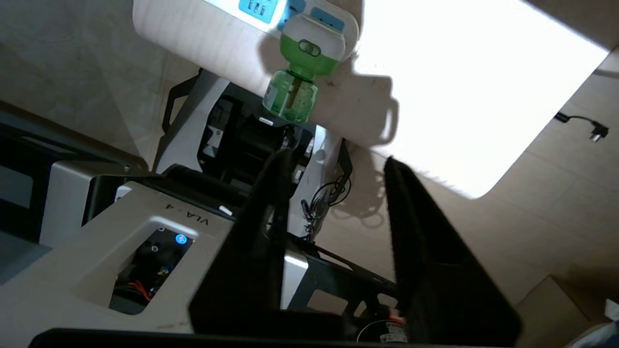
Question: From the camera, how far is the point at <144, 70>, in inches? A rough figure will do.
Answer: I'd say 44in.

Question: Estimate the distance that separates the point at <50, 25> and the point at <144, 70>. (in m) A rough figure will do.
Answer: Straight line: 0.35m.

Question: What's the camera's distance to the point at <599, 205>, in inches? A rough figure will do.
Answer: Looks like 46in.

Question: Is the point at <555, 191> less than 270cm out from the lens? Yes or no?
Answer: yes

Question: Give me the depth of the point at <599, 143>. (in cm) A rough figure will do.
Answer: The camera is 104cm from the point at <599, 143>.

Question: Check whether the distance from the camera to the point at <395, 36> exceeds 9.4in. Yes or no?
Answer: yes

